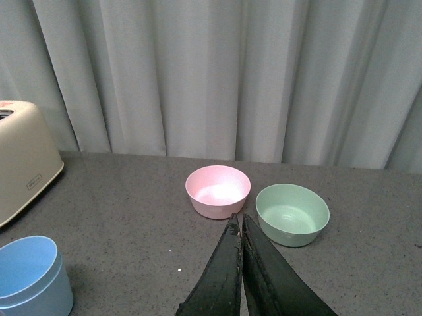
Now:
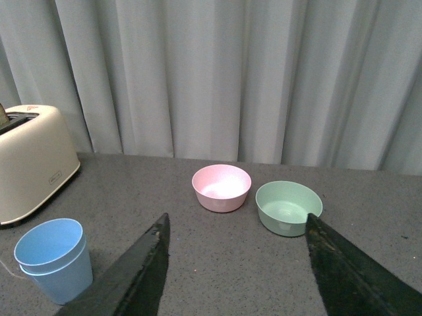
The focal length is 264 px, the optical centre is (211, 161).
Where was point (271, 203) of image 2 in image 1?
[273, 208]
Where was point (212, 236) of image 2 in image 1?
[208, 246]
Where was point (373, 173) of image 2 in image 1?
[380, 172]
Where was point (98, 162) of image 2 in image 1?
[84, 163]
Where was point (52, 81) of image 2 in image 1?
[30, 74]
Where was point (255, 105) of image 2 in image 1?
[254, 100]
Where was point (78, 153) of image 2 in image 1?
[61, 152]
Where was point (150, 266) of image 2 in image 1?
on the gripper
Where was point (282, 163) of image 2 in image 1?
[283, 162]
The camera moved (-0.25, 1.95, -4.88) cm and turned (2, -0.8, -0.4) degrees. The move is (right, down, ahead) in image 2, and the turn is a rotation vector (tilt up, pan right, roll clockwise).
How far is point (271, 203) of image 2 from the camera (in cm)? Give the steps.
Match in image 1: (273, 208)
Lens distortion: small
With the camera's turn undone = (273, 208) rotated by (-2, 0.8, 0.4) degrees = (277, 218)
Parallax in y = 218 − 203 = 15 px
Pixels from centre = 218 − 161 = 57 px
Depth = (focal length × move down − pixels from centre × move ahead) / parallax = (264 × 1.95 − 57 × (-4.88)) / 15 = (514.8 − (-278.16)) / 15 = 792.96 / 15 = 52.9 cm
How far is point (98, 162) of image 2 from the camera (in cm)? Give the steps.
Match in image 1: (84, 163)
Lens distortion: small
With the camera's turn undone = (84, 163) rotated by (-2, 0.8, 0.4) degrees = (88, 171)
Parallax in x = 88 − 98 = -10 px
Pixels from centre = 88 − 211 = -123 px
Depth = (focal length × move right − pixels from centre × move ahead) / parallax = (264 × (-0.25) − (-123) × (-4.88)) / (-10) = (-66 − 600.24) / (-10) = -666.24 / (-10) = 66.6 cm
